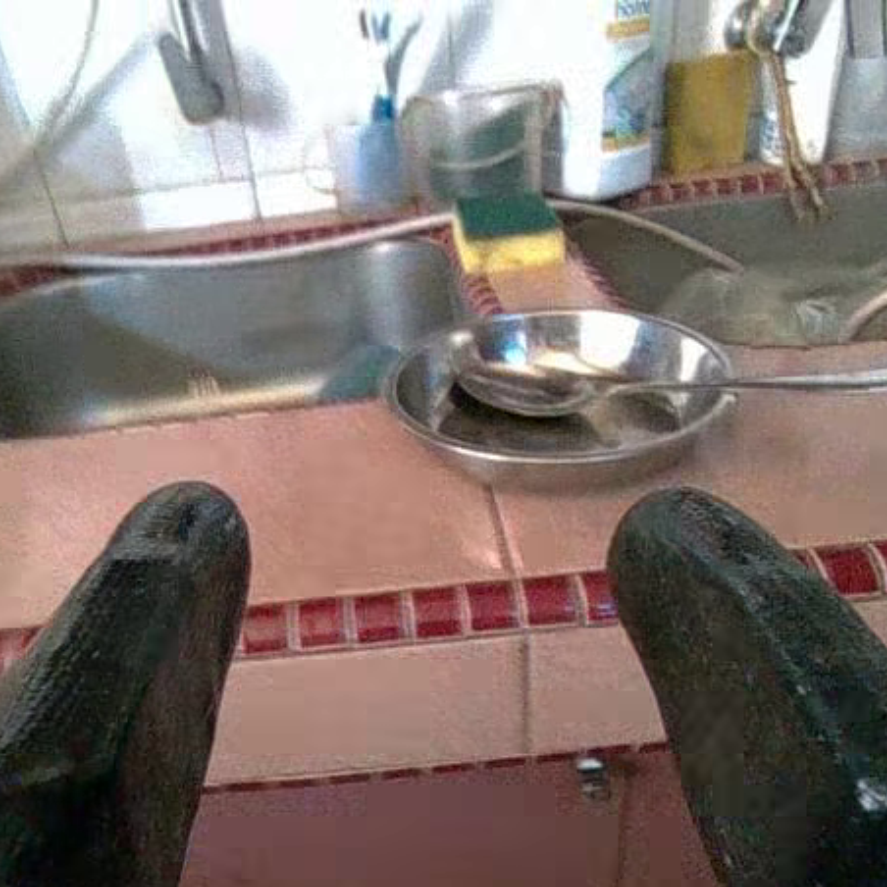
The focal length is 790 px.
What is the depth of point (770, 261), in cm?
68.5
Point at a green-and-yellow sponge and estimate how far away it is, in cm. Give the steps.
Pixel: (505, 234)
Endpoints: (454, 237), (559, 227)
Size in pixels = √((559 − 454)² + (237 − 227)²) = 105 px
Physical size ≈ 7.1 cm
Depth = focal length × physical size ÷ size in pixels = 790 × 7.1 ÷ 105 = 53.4 cm
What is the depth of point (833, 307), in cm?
63.9
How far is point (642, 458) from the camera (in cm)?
29.1
